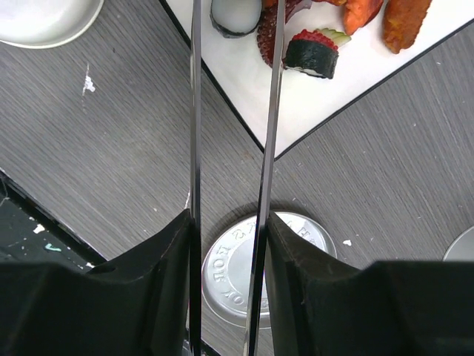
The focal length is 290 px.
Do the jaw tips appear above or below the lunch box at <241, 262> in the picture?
Above.
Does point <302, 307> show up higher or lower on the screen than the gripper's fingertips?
Lower.
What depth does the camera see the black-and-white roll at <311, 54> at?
0.182 m.
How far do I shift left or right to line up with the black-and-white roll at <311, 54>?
0.052 m right.
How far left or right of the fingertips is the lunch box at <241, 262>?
0.010 m right.
